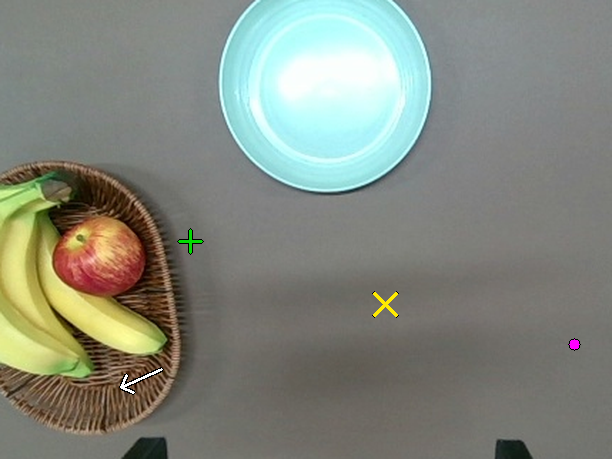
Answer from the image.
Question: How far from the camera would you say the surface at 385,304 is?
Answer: Around 22.3 in.

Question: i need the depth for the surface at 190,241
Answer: The surface at 190,241 sits about 22.9 in away.

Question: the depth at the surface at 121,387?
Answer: Its depth is about 23.7 in.

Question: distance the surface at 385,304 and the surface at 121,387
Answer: Estimated: 11.5 in.

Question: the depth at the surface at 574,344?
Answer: Depth: 21.6 in.

